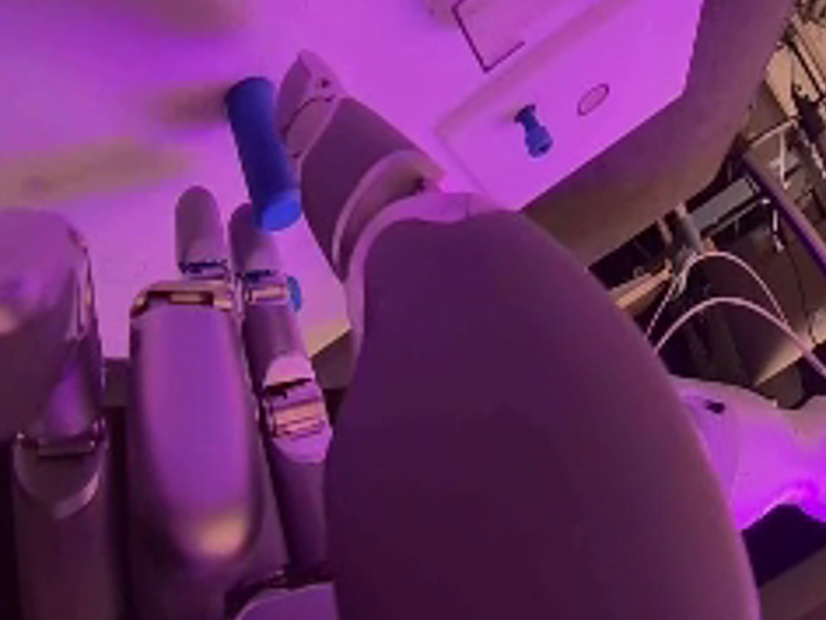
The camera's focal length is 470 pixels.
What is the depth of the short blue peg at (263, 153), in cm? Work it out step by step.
Actual span ~ 4.5 cm
Edge pixels: (245, 79), (281, 228)
Span in the image = sqrt((281 - 245)**2 + (228 - 79)**2) = 153 px
Distance from the camera = focal length * actual span / span in the image = 470 * 4.5 / 153 = 13.8 cm
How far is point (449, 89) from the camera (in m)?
0.20
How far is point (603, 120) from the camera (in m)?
0.28
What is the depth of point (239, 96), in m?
0.14
